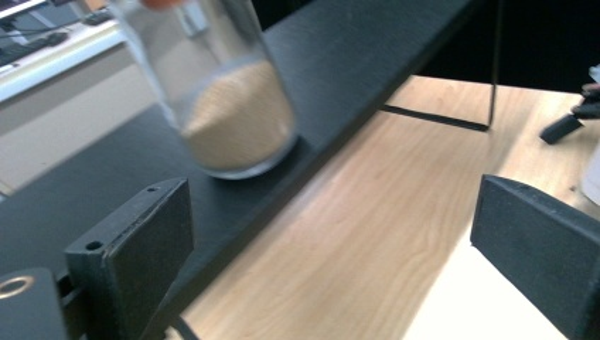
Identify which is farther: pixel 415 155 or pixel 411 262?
pixel 415 155

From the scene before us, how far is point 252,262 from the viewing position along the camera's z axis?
0.378 metres

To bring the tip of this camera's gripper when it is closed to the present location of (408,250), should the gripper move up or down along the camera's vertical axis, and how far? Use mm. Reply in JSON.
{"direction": "down", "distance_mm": 79}

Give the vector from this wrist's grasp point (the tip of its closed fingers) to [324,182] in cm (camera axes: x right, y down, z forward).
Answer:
(2.6, 0.9, 32.9)

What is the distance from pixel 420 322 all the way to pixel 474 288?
61mm

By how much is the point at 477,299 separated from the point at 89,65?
64.68 inches

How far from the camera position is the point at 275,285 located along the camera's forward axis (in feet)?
1.143

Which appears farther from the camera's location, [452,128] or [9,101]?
[9,101]

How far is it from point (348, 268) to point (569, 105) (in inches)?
15.06

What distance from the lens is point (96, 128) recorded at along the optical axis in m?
1.433

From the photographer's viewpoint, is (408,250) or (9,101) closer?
(408,250)

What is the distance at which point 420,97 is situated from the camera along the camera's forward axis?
525 millimetres

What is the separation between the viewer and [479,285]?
28.9 cm

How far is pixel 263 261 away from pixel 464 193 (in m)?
0.255

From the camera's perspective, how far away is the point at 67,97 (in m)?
1.333

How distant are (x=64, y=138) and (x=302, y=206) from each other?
4.686ft

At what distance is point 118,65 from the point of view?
142.3cm

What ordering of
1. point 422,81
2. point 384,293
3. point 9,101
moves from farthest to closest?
point 9,101, point 422,81, point 384,293

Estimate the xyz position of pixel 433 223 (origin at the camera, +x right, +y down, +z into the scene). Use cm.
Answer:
(15.2, 6.0, 34.9)

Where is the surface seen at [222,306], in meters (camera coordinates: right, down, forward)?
(-0.088, 0.154, 0.346)

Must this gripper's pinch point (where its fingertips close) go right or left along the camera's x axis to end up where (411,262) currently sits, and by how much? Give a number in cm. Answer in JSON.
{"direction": "right", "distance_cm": 10.7}

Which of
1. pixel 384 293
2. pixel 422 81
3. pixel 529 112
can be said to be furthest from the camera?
pixel 422 81

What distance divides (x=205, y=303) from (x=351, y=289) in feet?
0.556

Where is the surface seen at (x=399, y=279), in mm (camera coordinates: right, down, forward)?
(102, 112, 314)

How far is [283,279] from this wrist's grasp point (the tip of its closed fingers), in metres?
0.266

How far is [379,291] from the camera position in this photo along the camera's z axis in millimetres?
310

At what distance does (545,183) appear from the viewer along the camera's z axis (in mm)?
346
